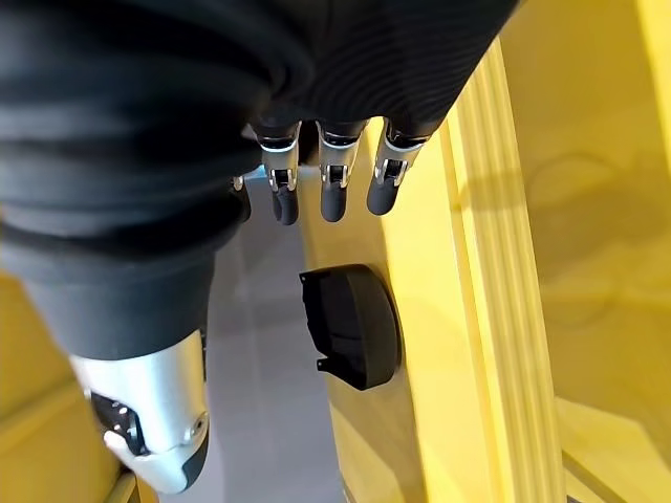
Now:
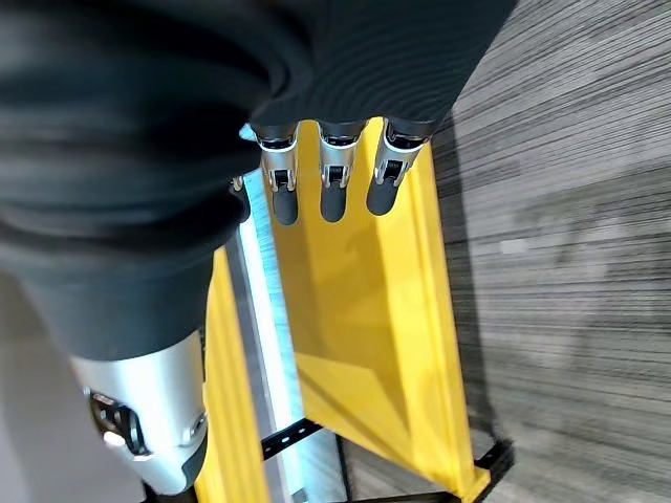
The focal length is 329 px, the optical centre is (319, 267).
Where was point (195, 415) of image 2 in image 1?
on the gripper
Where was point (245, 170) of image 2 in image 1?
on the gripper
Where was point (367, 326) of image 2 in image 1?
[635, 359]
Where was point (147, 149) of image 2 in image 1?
on the gripper
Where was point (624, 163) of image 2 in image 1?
out of view
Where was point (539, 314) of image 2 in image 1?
out of view
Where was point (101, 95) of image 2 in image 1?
on the gripper
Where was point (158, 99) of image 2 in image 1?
on the gripper
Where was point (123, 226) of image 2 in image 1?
on the gripper
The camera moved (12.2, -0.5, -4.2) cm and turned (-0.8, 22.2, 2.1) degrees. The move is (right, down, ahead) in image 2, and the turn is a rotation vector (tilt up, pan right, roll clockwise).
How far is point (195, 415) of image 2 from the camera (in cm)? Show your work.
Same point in image 1: it moves with the camera, so can't triangulate
Estimated depth ≈ 8.0 cm
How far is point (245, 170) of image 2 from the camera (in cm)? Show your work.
Same point in image 1: it moves with the camera, so can't triangulate
Estimated depth ≈ 6.4 cm
